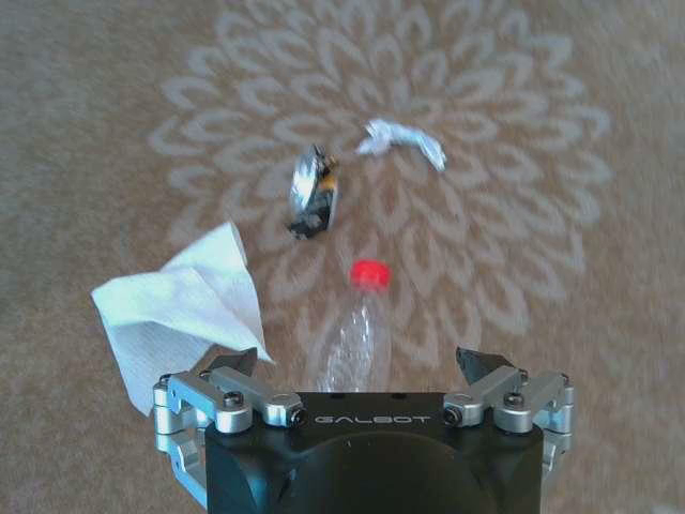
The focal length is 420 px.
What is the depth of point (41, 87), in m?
0.41
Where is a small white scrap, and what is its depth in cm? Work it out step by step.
Location: (401, 138)
Endpoints: (368, 136), (444, 152)
Apparent size = √((444 - 368)² + (152 - 136)²) = 78 px
Real size ≈ 7.4 cm
Distance from the camera = focal length · real size / apparent size = 420 · 7.4 / 78 = 39.8 cm
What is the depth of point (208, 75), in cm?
41.8
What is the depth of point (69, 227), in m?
0.37
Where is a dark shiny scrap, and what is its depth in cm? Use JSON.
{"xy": [311, 190], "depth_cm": 33.3}
